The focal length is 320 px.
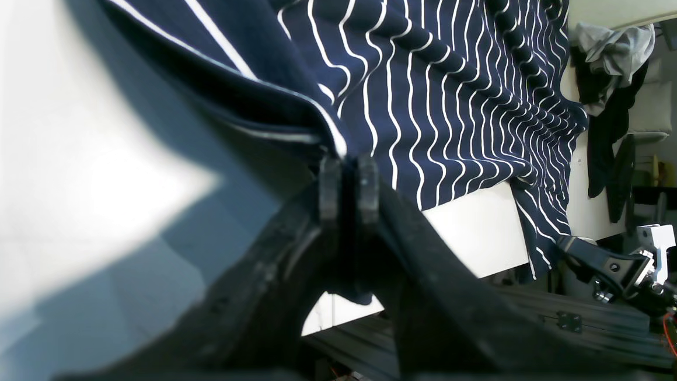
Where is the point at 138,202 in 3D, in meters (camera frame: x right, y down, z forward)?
(-0.084, 0.005, 0.137)

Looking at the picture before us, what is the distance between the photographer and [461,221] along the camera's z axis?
11.99 inches

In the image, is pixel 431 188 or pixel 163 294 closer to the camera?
pixel 163 294

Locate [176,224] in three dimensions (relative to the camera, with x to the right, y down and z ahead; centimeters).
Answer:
(-7.2, 1.6, 14.5)

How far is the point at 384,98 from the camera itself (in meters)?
0.233

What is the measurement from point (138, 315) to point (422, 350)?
12.3 centimetres

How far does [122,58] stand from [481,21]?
1.095ft

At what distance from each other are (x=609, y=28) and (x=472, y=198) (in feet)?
1.801

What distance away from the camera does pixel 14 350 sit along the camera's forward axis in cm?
11.1

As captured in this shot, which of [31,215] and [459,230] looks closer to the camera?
[31,215]

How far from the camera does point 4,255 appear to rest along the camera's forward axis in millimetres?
111

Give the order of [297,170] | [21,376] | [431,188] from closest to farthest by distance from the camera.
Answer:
[21,376], [297,170], [431,188]

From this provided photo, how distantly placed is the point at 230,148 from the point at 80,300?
0.087 m

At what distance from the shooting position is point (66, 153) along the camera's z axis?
123 millimetres

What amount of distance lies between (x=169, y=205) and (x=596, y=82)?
32.39 inches

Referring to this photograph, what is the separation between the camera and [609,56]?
586mm

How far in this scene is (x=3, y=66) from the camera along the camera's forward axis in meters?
0.115

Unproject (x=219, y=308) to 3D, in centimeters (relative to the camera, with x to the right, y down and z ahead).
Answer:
(-2.2, 2.2, 5.9)

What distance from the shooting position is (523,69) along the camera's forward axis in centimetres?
41.4

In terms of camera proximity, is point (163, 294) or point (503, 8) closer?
point (163, 294)

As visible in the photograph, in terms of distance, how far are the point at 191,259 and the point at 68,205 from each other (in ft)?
0.164

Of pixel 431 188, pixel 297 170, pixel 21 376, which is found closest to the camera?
pixel 21 376

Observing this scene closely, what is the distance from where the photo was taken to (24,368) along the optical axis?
11.2 cm
